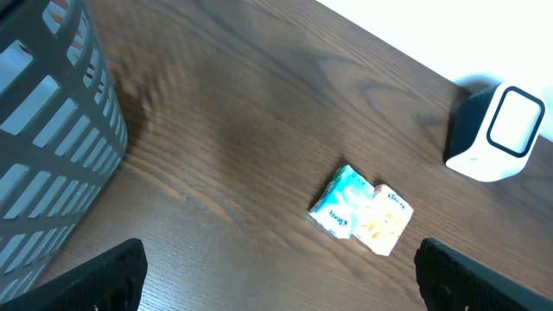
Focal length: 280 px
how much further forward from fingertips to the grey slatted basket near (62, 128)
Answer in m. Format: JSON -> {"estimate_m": 0.103}
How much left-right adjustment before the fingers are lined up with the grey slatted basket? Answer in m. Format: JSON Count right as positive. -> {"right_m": -0.143}
